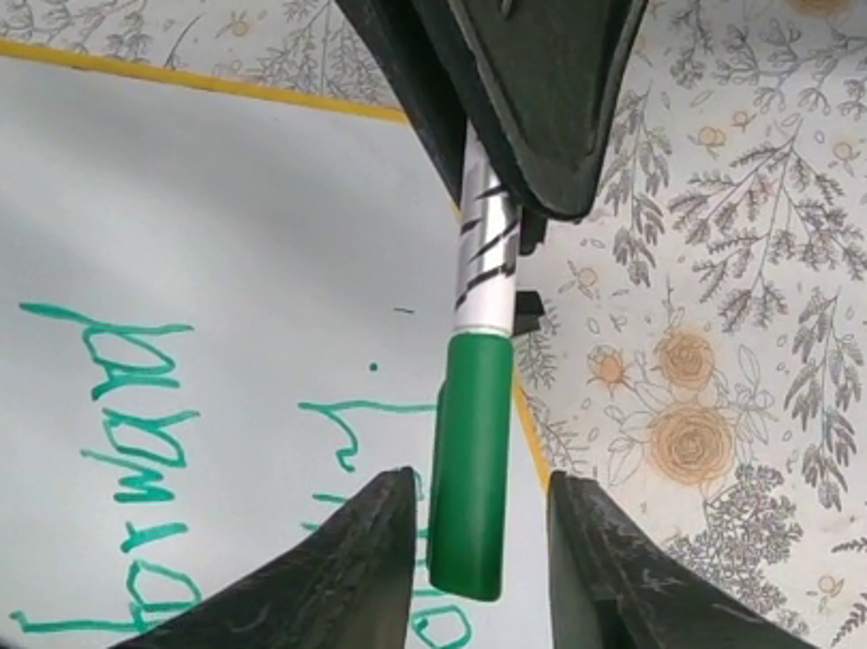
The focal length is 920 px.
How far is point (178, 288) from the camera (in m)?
0.327
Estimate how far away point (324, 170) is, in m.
0.397
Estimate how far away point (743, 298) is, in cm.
46.2
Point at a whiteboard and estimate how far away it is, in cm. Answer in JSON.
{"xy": [105, 260], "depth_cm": 31.2}
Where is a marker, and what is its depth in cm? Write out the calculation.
Pixel: (465, 534)
Edge pixels: (461, 597), (490, 165)
Apparent size = sqrt((490 - 461)^2 + (597 - 165)^2) = 433 px
Actual size: about 7.0 cm
Depth = focal length * actual size / apparent size = 920 * 7.0 / 433 = 14.9 cm
